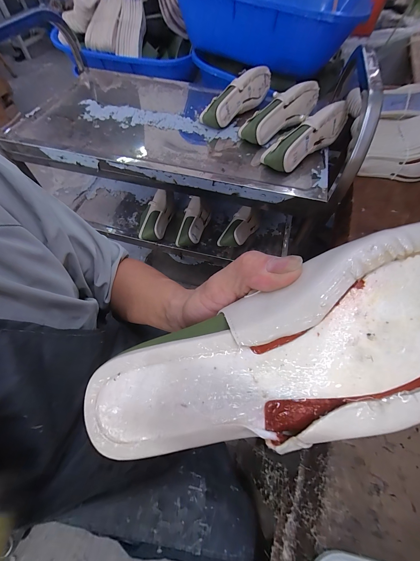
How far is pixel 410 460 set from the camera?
29.2 centimetres

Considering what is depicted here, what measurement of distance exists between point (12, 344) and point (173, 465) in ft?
1.171

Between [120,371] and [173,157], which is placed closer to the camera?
[120,371]

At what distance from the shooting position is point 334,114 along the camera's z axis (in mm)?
490

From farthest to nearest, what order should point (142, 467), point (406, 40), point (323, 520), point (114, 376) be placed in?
point (406, 40) → point (142, 467) → point (323, 520) → point (114, 376)

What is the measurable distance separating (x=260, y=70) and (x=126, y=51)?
604mm

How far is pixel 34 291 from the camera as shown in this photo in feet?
0.663

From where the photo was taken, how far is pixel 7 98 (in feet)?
6.168

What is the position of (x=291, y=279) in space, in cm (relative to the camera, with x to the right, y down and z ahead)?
(4.1, 0.0, 11.5)

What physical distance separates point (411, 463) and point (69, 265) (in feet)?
1.591

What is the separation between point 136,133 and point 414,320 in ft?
2.323

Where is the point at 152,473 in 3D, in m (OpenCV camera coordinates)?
(-0.097, 0.322, 0.383)

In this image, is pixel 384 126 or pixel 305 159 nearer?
pixel 305 159

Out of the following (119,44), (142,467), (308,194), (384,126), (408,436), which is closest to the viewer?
(408,436)

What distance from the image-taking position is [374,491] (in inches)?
10.87

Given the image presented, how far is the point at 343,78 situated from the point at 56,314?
82.8 centimetres

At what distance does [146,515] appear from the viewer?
1.184ft

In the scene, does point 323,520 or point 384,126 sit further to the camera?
point 384,126

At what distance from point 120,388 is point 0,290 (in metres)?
0.144

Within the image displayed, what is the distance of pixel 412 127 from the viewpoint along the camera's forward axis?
55.4 centimetres

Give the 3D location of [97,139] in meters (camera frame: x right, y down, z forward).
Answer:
(-0.292, -0.368, 0.595)

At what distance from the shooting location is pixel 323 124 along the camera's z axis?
0.485 metres

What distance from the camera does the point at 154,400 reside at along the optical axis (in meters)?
0.117
